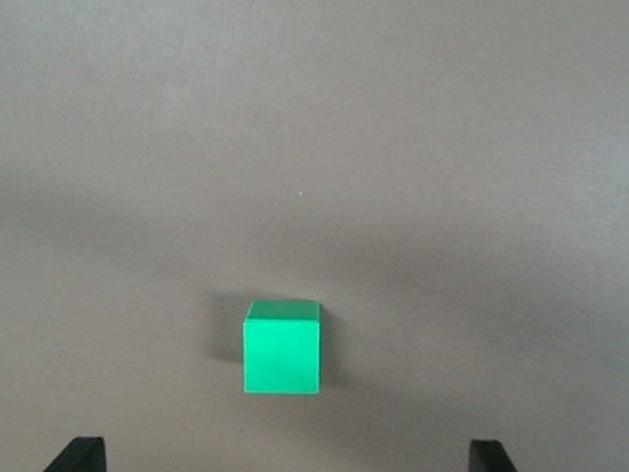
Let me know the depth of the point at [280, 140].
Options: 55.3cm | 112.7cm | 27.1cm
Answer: 27.1cm
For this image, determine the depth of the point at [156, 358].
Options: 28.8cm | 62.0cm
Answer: 28.8cm
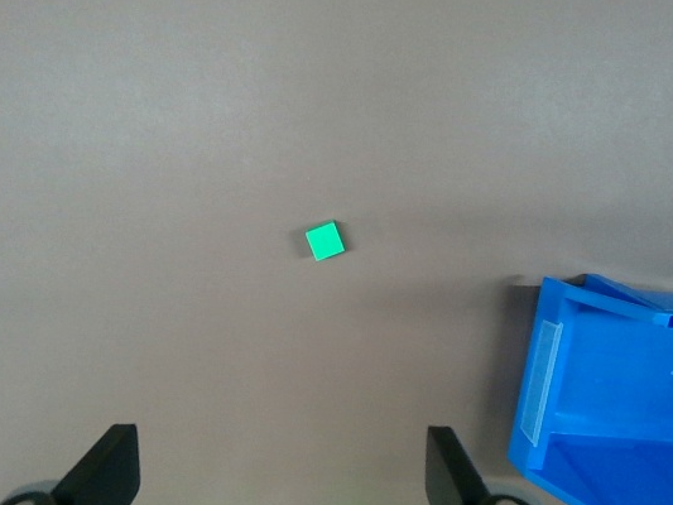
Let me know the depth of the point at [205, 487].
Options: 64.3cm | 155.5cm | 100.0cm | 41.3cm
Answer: 64.3cm
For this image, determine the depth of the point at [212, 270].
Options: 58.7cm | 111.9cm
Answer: 58.7cm
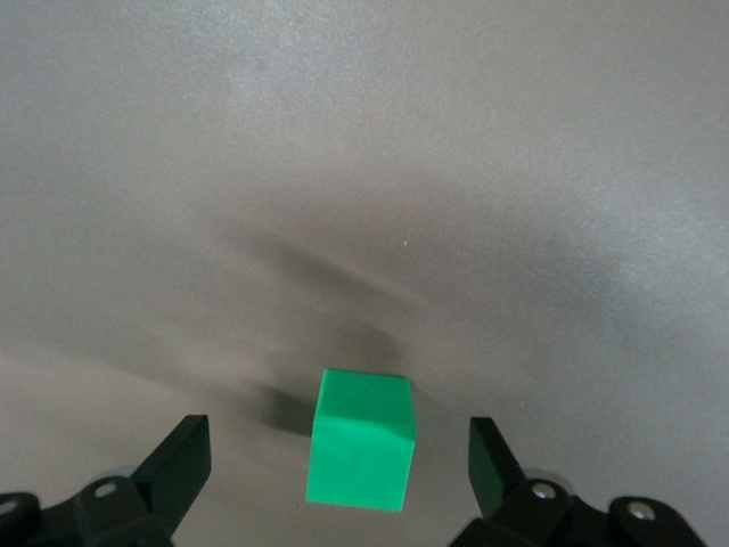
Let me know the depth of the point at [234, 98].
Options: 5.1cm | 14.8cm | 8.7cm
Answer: 14.8cm
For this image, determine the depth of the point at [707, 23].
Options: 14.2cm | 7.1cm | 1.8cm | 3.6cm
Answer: 14.2cm
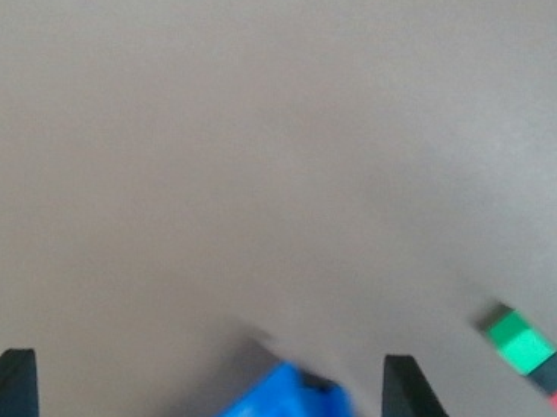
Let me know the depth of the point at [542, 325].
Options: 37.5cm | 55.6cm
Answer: 55.6cm
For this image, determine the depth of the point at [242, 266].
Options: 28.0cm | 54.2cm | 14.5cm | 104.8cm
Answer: 54.2cm
